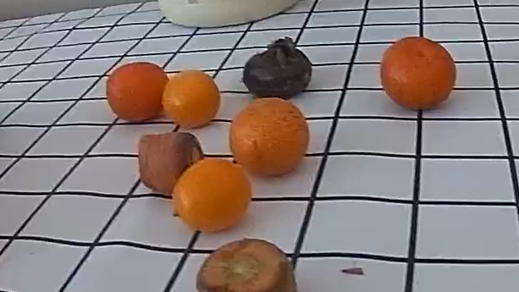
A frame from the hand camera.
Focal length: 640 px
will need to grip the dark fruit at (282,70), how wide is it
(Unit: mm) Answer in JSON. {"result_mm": 41}
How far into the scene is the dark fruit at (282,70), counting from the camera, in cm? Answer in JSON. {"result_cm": 37.8}
